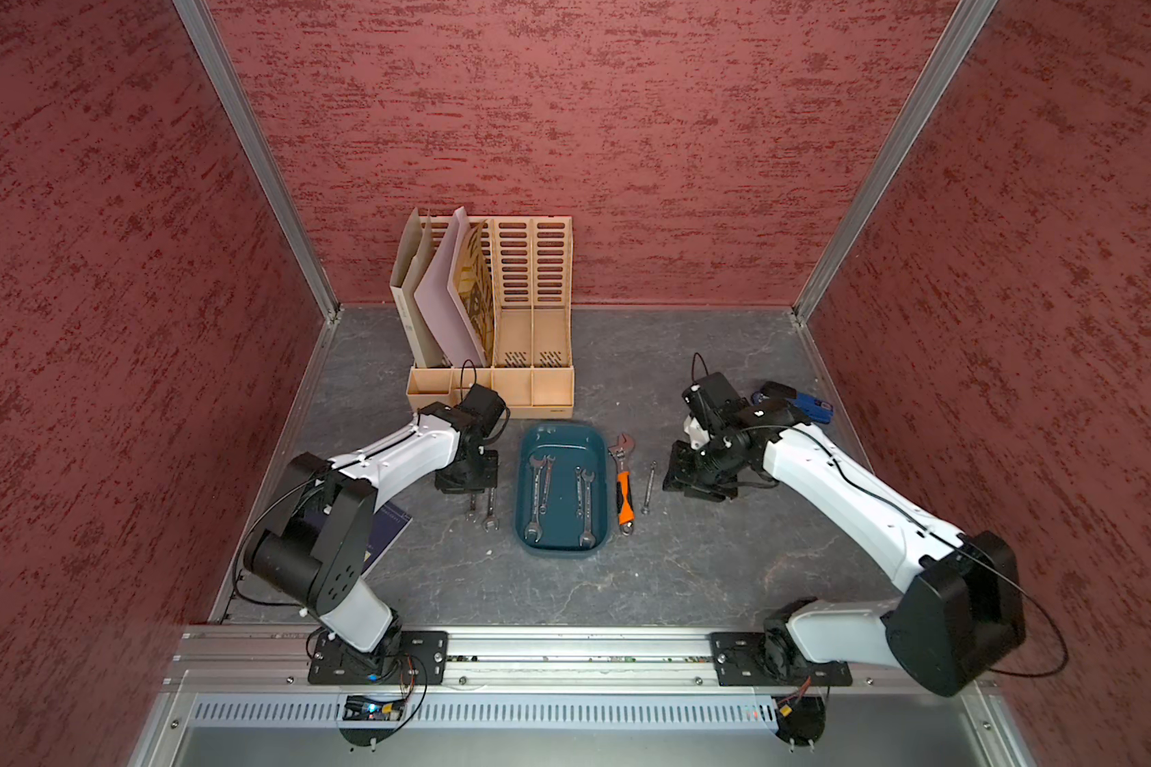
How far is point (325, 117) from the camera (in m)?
0.903
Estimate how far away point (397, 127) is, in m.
0.911
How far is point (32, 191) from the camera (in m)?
0.540
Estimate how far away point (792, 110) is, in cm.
89.2
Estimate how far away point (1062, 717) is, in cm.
64.8
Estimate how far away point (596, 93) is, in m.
0.861
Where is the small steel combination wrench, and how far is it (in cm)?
(645, 510), 90.6 cm
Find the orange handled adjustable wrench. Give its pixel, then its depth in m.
(627, 512), 0.896 m
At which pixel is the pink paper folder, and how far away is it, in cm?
(434, 296), 90.9 cm
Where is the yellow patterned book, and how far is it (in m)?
(472, 240), 0.987 m
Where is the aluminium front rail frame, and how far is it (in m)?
(500, 698), 0.745 m
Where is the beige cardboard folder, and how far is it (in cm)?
(405, 277), 85.3 cm
